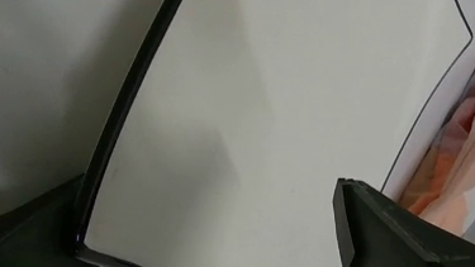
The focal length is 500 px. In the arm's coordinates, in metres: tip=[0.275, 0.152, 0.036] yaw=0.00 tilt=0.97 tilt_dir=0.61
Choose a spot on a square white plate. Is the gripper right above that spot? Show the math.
Square white plate: at (289, 77)
Where the gripper would land: (155, 161)
Offset right in the picture ≈ 0.078 m
Offset up in the picture ≈ 0.012 m
Picture right, in the arm's axes = (cos(yaw), sin(yaw)) = (cos(0.00), sin(0.00)) = (1.000, 0.000)
Picture up, in the arm's axes = (-sin(yaw), cos(yaw)) = (0.000, 1.000)
Move = offset right · picture right + offset up · picture up = 0.078 · (1.000, 0.000) + 0.012 · (0.000, 1.000) = (0.078, 0.012) m
Target = tip + move = (0.275, 0.152) + (0.078, 0.012) = (0.353, 0.164) m
Distance to move = √(0.078² + 0.012²) = 0.079 m
Lined up (within 0.02 m)? 0.079 ≥ 0.02, so no
